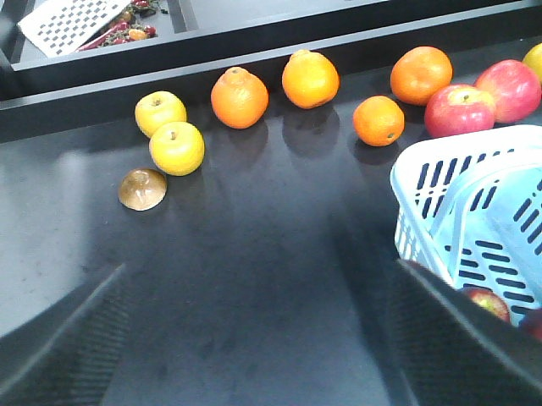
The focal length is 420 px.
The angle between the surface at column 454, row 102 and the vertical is 73 degrees.
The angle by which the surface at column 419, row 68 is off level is 39 degrees.
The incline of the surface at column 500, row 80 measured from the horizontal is 30 degrees.
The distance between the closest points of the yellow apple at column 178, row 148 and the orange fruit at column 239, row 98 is 5.7 cm.
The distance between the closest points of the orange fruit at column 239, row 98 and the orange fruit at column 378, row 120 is 14.0 cm.
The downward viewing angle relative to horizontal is 53 degrees.
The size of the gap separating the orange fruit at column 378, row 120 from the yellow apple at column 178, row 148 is 23.0 cm.
